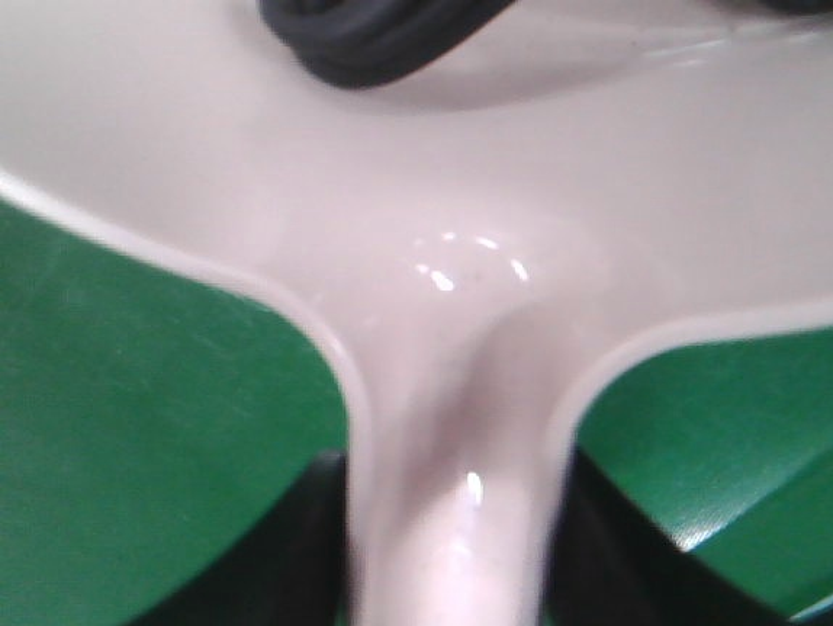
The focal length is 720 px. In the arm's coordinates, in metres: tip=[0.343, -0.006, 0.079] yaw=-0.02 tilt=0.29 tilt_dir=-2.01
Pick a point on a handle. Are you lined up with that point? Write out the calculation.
Handle: pixel (450, 538)
Going straight down, the gripper lands at: (445, 495)
Error right in the image ≈ 0.002 m
Error up in the image ≈ 0.007 m, after correcting for the viewing angle (in raw pixels, the point is below the landing spot)
Image right, in the arm's axes = (cos(yaw), sin(yaw)) = (cos(-0.02), sin(-0.02)) = (1.000, -0.020)
Image up, in the arm's axes = (-sin(yaw), cos(yaw)) = (0.020, 1.000)
Move = error right * image right + error up * image up = 0.002 * (1.000, -0.020) + 0.007 * (0.020, 1.000) = (0.002, 0.007) m
New position = tip + move = (0.343, -0.006) + (0.002, 0.007) = (0.345, 0.001) m
Length of the move = sqrt(0.002^2 + 0.007^2) = 0.007 m
Lined up (within 0.02 m)? 0.007 < 0.02, so yes
